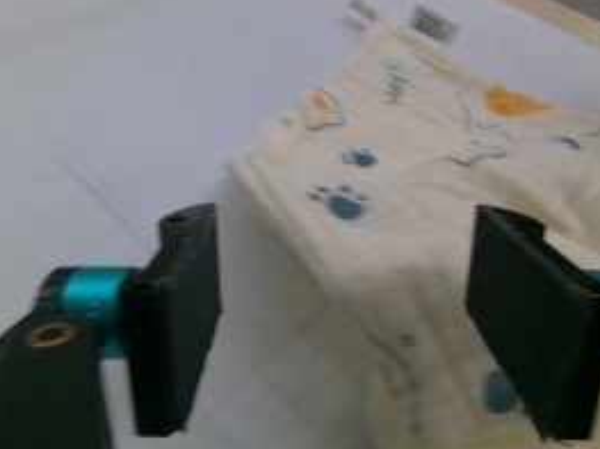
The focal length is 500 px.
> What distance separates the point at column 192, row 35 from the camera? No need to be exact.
Close to 0.27 metres.
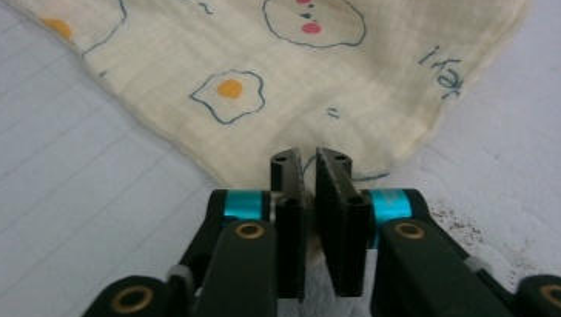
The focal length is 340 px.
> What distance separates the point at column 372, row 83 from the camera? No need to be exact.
Close to 0.14 metres.
